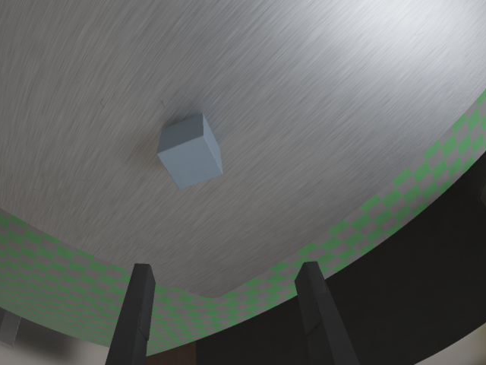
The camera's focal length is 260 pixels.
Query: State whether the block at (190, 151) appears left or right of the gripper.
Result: left
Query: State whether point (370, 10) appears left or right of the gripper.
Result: right
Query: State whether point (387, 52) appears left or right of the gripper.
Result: right
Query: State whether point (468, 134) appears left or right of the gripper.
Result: right
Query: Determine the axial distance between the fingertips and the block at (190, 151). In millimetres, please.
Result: approx. 87 mm
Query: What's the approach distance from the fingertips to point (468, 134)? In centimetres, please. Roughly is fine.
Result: approx. 13 cm
